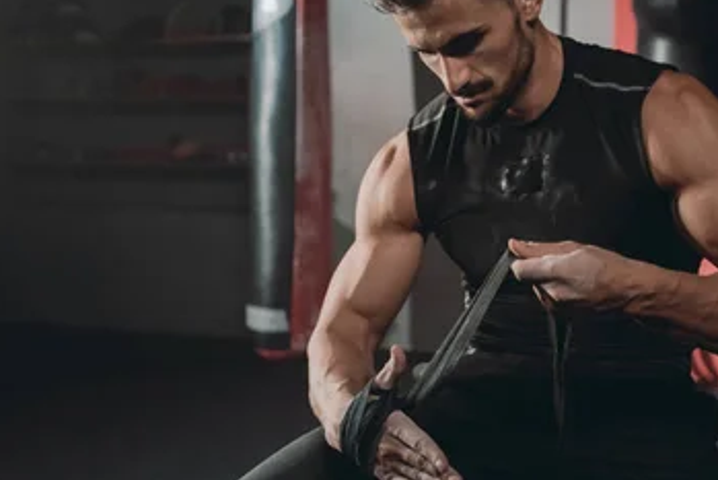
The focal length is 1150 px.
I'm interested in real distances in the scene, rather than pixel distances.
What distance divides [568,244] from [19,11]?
5152mm

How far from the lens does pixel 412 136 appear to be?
1768 mm

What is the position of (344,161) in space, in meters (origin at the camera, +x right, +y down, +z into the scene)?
(-0.06, -0.35, 5.13)

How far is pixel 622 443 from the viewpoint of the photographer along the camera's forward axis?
1469 millimetres

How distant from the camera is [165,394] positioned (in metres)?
4.43

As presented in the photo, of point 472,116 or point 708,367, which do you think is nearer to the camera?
point 472,116

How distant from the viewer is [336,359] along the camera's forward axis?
1.65 metres

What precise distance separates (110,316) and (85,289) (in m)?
0.20

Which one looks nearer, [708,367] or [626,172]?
[626,172]

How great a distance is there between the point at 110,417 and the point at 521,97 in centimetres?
281

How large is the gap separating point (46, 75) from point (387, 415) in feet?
16.4

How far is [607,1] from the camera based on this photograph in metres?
4.61

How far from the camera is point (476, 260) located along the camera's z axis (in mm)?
1654

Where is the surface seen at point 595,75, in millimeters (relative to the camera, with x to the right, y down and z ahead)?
(339, -236, 1626)

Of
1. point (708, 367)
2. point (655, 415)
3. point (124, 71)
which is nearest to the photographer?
point (655, 415)

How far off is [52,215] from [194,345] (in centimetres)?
120

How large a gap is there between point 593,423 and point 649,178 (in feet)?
1.12

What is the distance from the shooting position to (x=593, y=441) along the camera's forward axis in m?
1.48

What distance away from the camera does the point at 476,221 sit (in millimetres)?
1660

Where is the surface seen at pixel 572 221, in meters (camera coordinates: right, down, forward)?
(0.30, -0.03, 1.57)

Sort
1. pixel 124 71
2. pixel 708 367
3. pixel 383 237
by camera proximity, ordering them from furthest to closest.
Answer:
1. pixel 124 71
2. pixel 708 367
3. pixel 383 237

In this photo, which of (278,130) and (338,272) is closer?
(338,272)

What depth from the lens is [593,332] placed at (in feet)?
5.25
